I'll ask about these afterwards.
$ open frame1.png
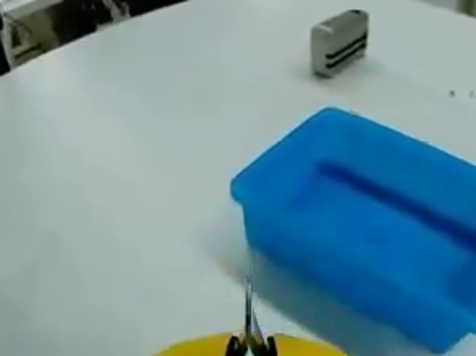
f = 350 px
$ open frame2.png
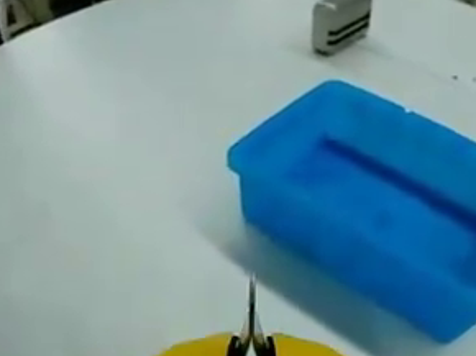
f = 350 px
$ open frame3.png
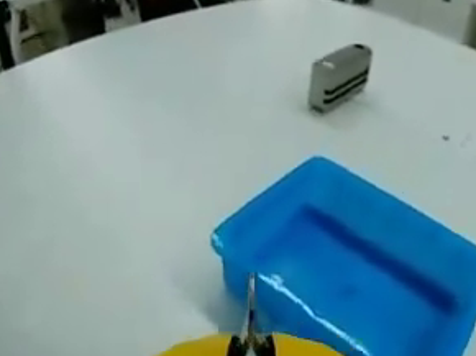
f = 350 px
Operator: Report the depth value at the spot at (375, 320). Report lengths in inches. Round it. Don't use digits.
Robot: nine inches
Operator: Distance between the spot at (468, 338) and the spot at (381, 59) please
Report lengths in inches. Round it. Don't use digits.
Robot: twenty-two inches
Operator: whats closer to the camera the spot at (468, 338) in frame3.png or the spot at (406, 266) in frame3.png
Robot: the spot at (468, 338) in frame3.png
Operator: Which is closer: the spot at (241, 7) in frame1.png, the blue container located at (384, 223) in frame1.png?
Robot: the blue container located at (384, 223) in frame1.png
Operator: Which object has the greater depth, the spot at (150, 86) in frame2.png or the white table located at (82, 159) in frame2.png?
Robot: the spot at (150, 86) in frame2.png
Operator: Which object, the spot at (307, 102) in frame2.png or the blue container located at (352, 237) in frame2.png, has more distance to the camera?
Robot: the spot at (307, 102) in frame2.png
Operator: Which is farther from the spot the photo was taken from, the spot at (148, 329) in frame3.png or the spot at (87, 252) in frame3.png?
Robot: the spot at (87, 252) in frame3.png
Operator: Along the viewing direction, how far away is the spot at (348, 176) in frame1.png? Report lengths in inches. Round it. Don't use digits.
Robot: eleven inches
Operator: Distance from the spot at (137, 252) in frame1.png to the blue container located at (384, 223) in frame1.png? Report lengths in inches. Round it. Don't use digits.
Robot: seven inches
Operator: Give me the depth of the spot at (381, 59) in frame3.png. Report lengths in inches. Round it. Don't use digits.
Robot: twenty-three inches
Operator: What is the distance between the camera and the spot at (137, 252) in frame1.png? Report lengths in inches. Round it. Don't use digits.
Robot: nine inches
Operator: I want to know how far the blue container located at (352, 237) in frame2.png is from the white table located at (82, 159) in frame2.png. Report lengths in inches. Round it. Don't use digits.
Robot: nine inches
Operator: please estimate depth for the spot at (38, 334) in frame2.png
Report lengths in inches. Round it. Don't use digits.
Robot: six inches
